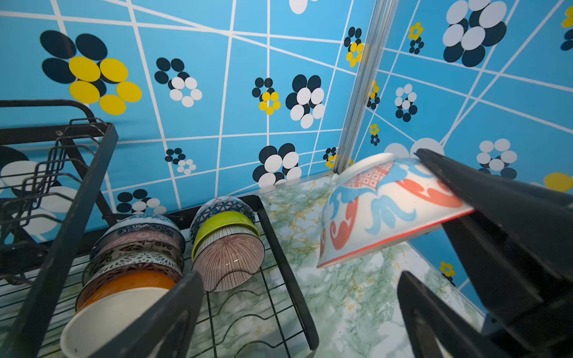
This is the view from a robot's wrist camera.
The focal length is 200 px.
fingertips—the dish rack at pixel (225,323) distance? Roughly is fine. 301 mm
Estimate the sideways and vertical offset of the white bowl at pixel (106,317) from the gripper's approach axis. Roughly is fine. left 246 mm, down 190 mm
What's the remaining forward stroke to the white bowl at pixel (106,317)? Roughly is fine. 88 mm
